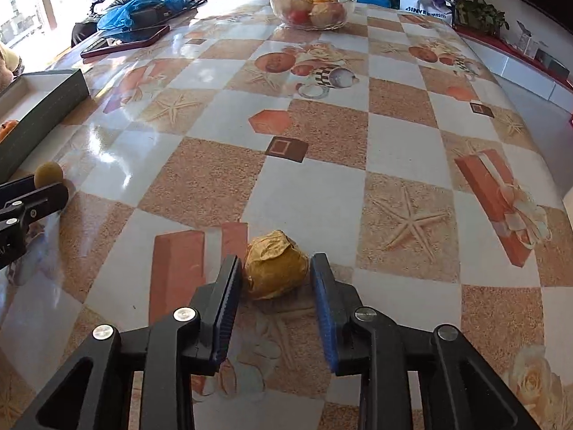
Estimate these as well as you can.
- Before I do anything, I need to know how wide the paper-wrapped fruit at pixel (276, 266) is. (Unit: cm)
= 2.6
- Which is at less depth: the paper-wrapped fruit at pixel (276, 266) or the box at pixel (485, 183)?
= paper-wrapped fruit
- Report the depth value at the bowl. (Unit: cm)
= 29.2
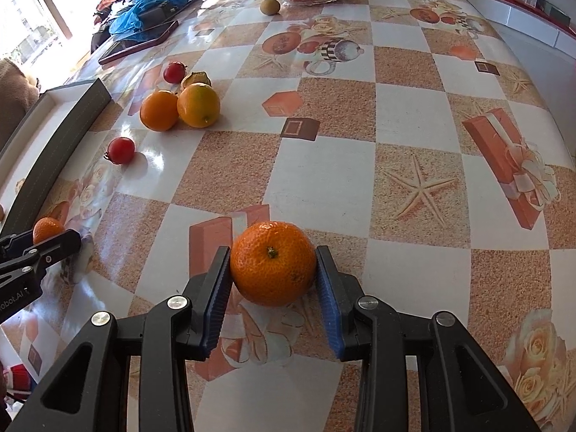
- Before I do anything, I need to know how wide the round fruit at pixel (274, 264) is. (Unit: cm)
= 3.6
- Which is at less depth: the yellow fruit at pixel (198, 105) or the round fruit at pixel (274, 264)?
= round fruit
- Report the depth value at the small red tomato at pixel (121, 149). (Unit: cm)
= 19.1
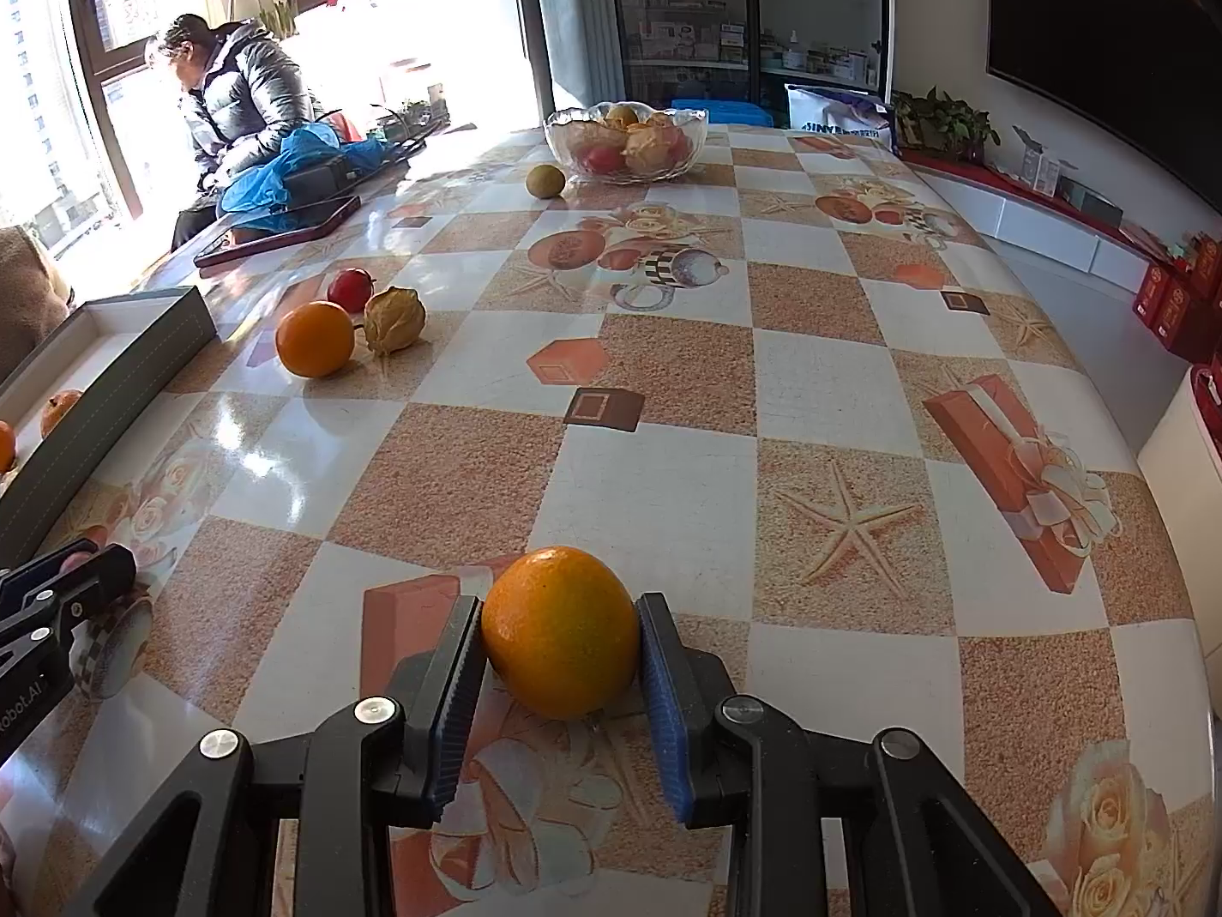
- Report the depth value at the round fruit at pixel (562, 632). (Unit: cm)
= 10.2
